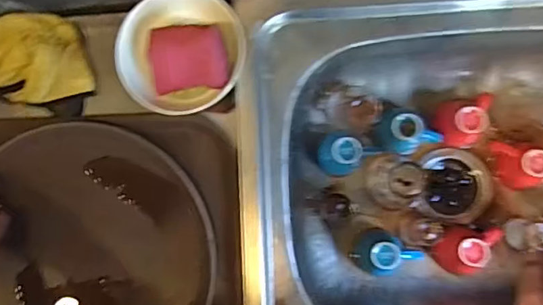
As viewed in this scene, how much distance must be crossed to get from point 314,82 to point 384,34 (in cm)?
11.1

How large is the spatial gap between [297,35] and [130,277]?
1.220 feet

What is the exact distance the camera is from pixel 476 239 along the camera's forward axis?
70.8cm

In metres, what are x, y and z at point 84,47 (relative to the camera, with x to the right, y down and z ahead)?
(-0.252, -0.142, 0.691)

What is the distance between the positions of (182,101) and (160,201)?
5.10 inches

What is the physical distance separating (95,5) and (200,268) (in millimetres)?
375

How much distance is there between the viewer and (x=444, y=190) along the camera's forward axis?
801mm

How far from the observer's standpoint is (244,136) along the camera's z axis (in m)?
0.644

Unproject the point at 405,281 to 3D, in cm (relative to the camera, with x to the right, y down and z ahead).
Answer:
(18.5, 18.1, 76.2)

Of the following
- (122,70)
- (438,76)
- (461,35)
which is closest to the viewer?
(122,70)

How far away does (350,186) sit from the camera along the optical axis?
78.2 centimetres

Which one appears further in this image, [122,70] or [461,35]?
[461,35]

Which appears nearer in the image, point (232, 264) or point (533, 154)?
point (232, 264)

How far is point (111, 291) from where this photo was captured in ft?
2.093

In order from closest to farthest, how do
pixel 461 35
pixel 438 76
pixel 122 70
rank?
pixel 122 70 → pixel 461 35 → pixel 438 76

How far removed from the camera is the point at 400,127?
2.361 feet

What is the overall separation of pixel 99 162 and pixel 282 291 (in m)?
0.282

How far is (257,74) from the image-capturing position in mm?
654

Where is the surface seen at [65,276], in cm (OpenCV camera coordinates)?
(-26.4, 16.0, 65.2)

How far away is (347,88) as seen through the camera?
77.2cm

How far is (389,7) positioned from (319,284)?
375 mm

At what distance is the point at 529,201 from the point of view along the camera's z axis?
2.542 ft
